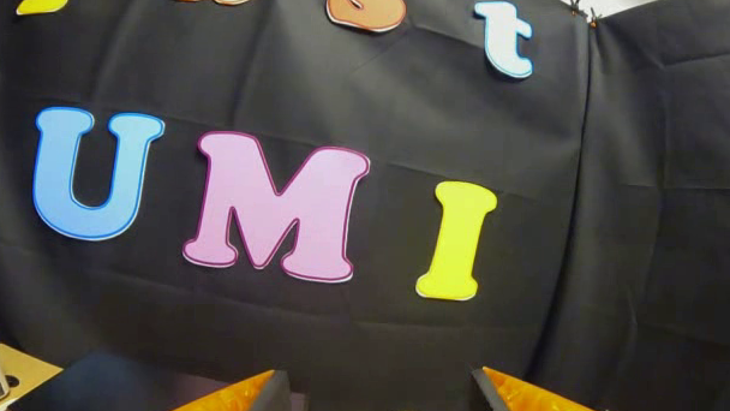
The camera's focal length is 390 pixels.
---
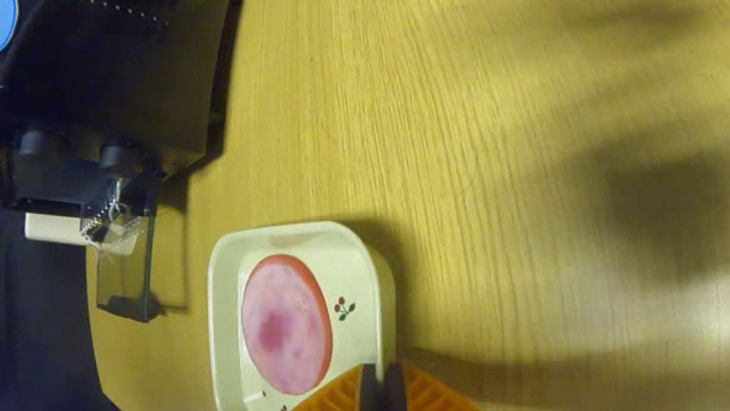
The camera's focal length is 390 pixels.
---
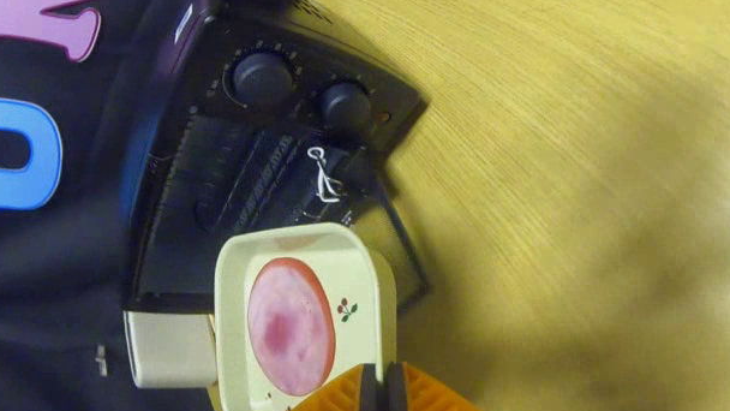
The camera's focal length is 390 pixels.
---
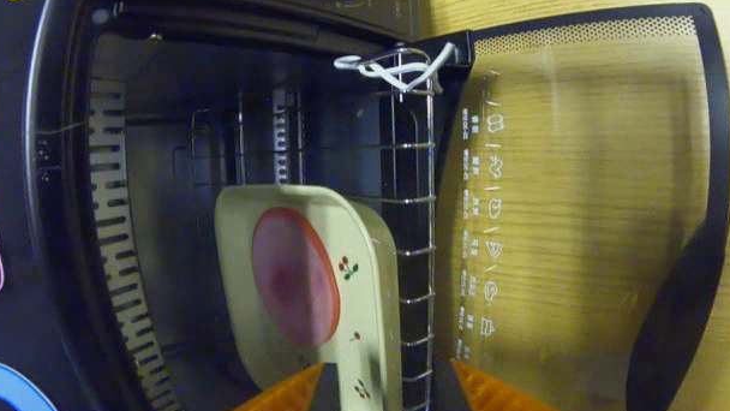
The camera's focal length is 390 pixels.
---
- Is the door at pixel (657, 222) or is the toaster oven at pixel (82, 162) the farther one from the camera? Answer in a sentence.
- The farther one is the door.
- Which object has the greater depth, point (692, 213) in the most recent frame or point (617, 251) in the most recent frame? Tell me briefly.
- Point (617, 251) in the most recent frame, by depth.
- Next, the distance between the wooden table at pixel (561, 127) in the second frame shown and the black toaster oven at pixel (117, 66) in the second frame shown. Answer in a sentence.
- I'd say 28.5 cm.
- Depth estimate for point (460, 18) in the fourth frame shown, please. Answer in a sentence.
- The camera is 19.8 cm from point (460, 18) in the fourth frame shown.
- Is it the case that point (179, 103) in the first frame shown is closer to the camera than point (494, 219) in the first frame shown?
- Yes.
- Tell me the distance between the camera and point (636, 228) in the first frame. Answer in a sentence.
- It's about 77.5 cm away.
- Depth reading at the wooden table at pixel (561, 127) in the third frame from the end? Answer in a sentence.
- I'd say 13.5 cm.
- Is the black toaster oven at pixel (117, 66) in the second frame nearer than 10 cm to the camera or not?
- No.
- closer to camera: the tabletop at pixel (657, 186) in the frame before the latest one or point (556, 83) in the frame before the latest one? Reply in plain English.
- The tabletop at pixel (657, 186) in the frame before the latest one, it seems.
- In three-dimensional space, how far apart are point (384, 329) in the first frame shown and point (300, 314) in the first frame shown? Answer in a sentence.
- The distance is about 19.1 cm.
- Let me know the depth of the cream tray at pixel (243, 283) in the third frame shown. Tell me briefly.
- Roughly 22.7 cm.
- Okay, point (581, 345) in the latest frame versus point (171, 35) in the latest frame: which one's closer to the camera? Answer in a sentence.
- Point (171, 35) in the latest frame is closer.
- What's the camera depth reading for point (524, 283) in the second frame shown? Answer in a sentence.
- That's 13.9 cm.
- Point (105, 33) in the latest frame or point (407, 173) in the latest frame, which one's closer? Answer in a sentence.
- It looks like point (105, 33) in the latest frame is nearer.
